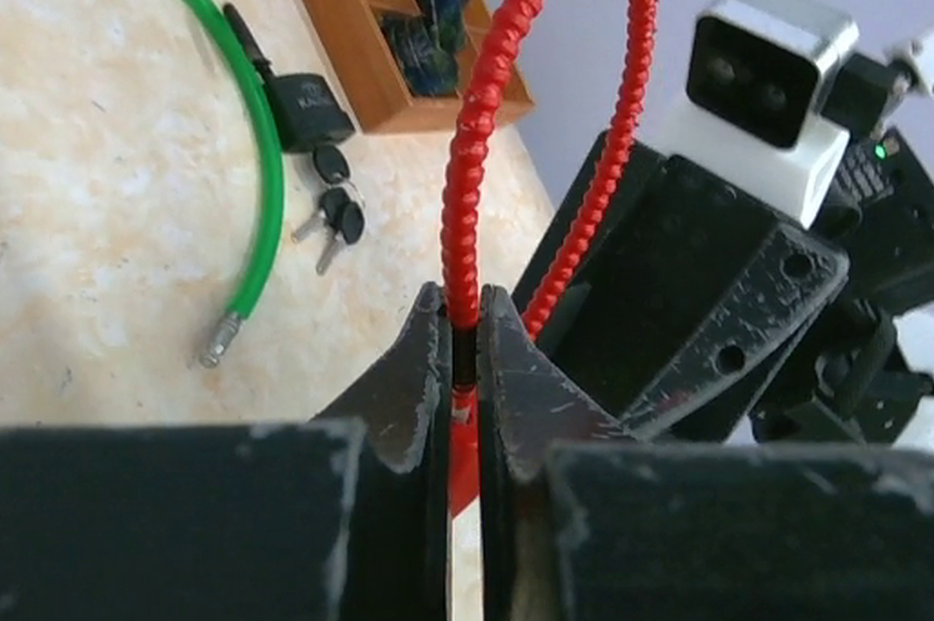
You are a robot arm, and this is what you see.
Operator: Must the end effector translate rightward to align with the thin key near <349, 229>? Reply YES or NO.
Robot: NO
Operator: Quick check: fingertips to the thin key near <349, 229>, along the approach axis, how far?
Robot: ~8.3 in
